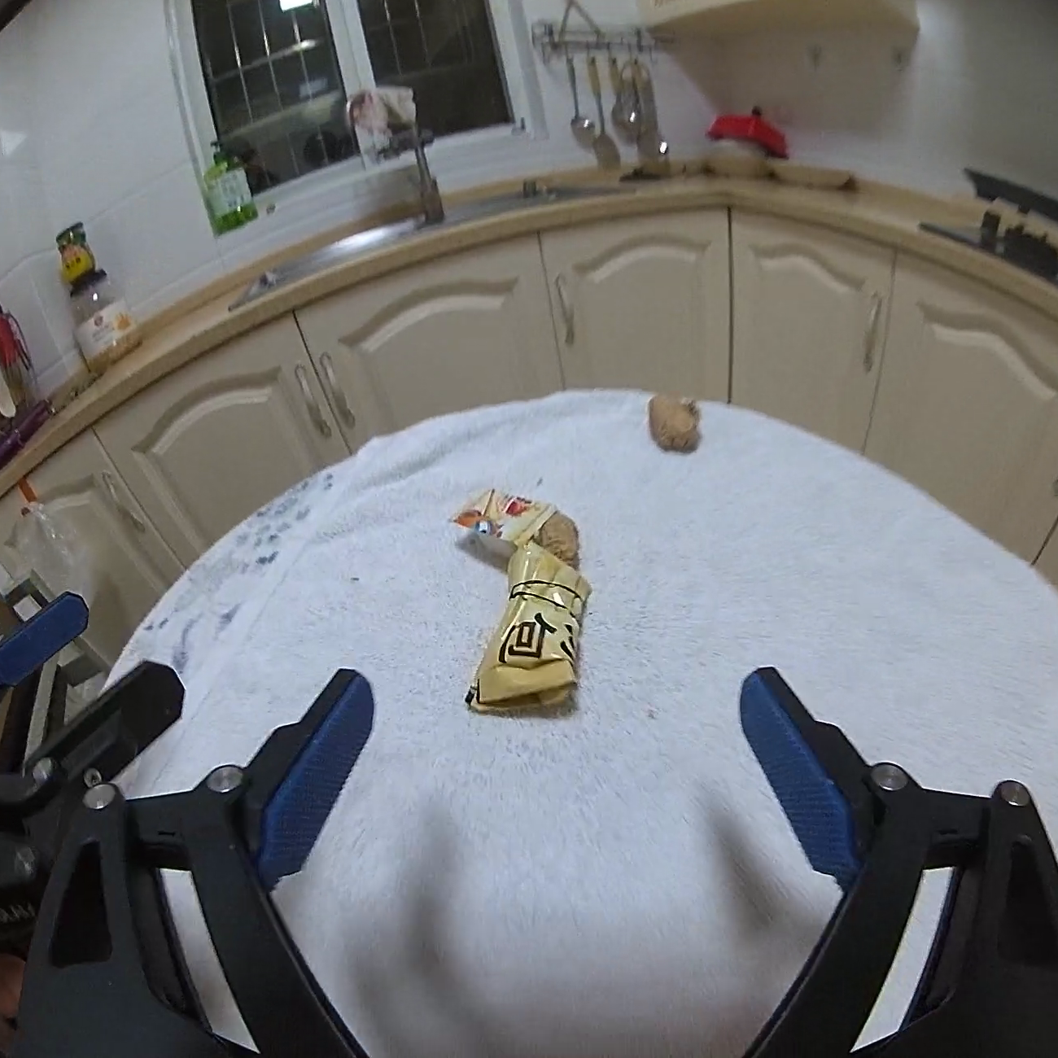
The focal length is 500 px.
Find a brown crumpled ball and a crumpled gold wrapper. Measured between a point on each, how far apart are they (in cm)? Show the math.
Brown crumpled ball: pixel (674, 424), depth ≈ 29.0 cm
Crumpled gold wrapper: pixel (533, 642), depth ≈ 19.4 cm
Difference across the image ≈ 13.5 cm
Depth difference = 29.0 - 19.4 = 9.6 cm
Total distance = √(difference across the image² + depth difference²) = √(13.5² + 9.6²) = 16.6 cm
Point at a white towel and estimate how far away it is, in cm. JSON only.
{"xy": [645, 854], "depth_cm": 14.2}
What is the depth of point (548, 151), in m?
1.095
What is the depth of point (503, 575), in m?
0.246
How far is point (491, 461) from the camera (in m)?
0.316
